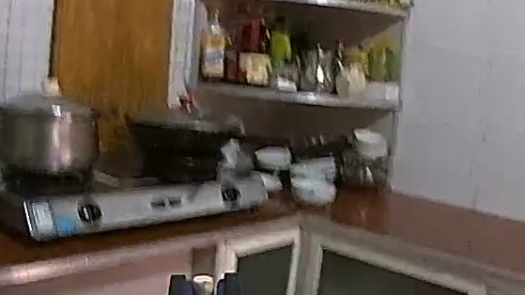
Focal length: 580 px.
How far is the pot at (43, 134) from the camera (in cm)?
126.9
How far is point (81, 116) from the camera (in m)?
1.266
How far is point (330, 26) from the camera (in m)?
2.039
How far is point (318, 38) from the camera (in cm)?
206.6
